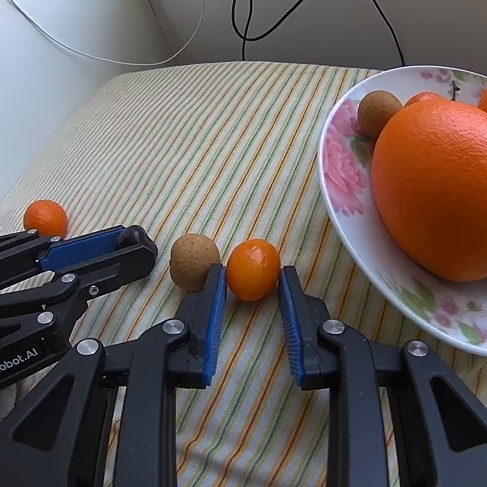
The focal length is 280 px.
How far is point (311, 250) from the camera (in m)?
0.134
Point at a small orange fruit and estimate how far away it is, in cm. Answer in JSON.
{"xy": [253, 265], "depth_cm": 11.5}
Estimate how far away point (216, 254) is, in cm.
12.9
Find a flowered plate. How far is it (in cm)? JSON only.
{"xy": [476, 321], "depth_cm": 6.8}
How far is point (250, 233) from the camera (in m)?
0.148
